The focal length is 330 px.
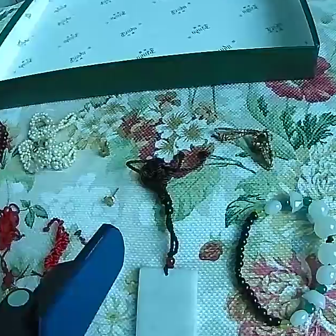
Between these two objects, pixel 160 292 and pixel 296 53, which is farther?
pixel 296 53

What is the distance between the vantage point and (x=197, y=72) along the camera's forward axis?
0.25 meters

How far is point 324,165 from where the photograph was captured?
201 mm

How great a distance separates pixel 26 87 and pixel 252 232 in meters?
0.23

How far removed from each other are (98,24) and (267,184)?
0.877 feet

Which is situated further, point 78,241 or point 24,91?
point 24,91

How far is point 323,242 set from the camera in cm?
17.5

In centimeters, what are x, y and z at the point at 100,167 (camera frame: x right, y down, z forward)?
(-5.0, 0.0, 24.2)

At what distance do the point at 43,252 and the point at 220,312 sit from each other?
0.413 ft

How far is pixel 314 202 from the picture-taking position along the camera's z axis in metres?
0.18

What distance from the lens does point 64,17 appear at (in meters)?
0.38

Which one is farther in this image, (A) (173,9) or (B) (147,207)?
(A) (173,9)

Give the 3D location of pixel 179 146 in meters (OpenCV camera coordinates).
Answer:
(0.008, -0.015, 0.236)

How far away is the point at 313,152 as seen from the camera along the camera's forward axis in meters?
0.21

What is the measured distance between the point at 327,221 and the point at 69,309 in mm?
149

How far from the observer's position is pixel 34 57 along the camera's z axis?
34.1 cm

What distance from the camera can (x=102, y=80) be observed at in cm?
26.3

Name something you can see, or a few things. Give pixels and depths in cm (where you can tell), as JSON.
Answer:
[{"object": "empty green-rimmed box", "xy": [154, 77], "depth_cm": 25.5}, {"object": "white-and-dark bead bracelet", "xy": [315, 261]}, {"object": "bronze ornament", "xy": [256, 143], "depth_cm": 22.0}]
